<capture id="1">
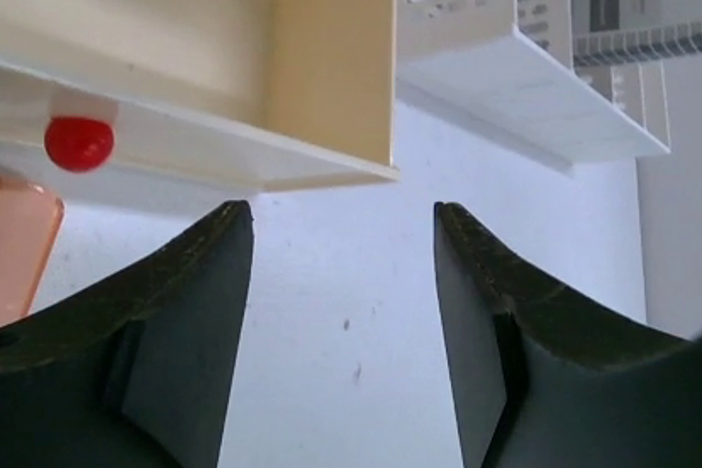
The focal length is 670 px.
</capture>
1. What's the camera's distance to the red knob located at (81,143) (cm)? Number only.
19.0
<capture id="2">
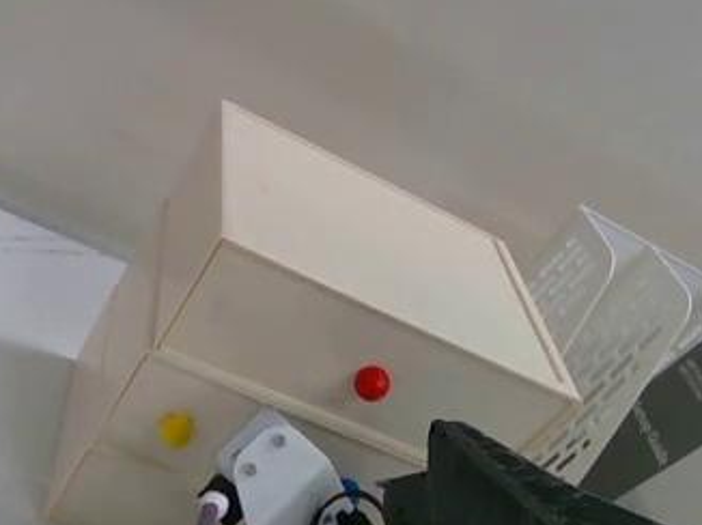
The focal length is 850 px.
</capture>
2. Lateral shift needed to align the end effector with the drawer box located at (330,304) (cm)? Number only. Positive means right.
+5.8
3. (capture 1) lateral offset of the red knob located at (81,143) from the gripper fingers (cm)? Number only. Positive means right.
-7.6
